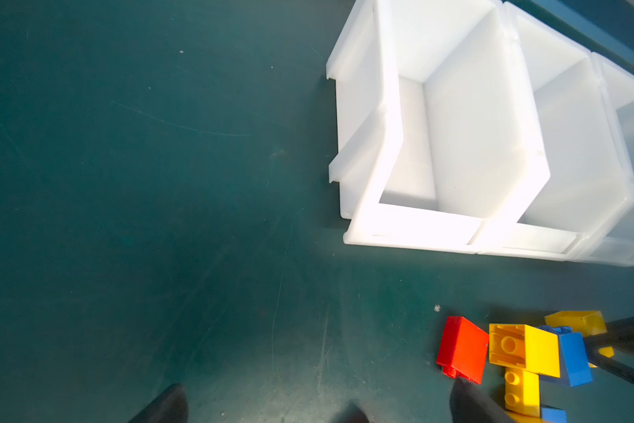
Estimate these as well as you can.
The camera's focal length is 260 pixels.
Q: Would the gripper's fingertips stop short of the red lego near (461, 358) on a forward move of 3 cm? Reply YES or NO.
A: YES
Q: If the blue lego near (574, 361) stays put, which way does the red lego near (461, 358) go to reach it, right or left?
A: Right
